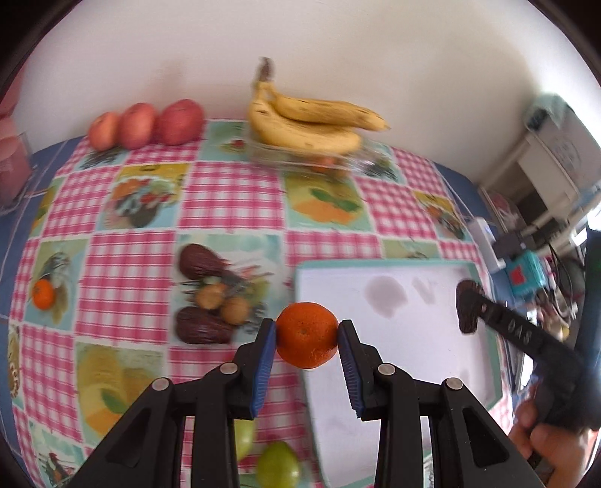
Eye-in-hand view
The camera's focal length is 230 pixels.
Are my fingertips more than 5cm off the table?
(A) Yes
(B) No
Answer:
(A) Yes
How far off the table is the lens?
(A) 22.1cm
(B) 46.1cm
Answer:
(A) 22.1cm
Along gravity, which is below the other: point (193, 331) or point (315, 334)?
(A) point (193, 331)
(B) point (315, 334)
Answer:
(A) point (193, 331)
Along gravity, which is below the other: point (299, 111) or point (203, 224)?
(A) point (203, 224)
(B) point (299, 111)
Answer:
(A) point (203, 224)
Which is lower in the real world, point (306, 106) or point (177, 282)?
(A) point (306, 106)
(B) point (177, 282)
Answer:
(B) point (177, 282)
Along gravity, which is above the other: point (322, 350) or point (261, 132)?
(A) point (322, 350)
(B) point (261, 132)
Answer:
(A) point (322, 350)
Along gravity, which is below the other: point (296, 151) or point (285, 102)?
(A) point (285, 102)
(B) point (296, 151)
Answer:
(B) point (296, 151)
